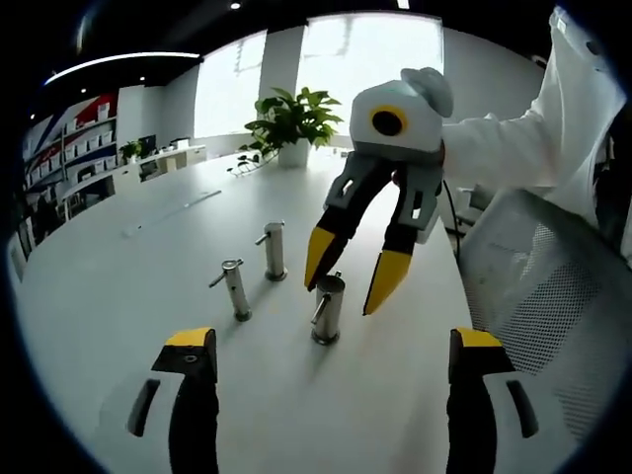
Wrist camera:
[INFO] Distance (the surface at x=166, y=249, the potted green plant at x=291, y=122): 677 millimetres.
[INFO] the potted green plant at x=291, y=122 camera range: 721 millimetres.
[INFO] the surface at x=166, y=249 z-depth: 259 millimetres.
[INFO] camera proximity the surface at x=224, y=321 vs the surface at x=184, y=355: The surface at x=184, y=355.
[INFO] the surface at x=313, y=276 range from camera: 161 millimetres.
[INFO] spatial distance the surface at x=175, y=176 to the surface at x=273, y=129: 477 millimetres.
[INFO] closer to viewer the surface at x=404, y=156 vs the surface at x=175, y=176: The surface at x=404, y=156.
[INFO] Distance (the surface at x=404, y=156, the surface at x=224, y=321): 222 millimetres.
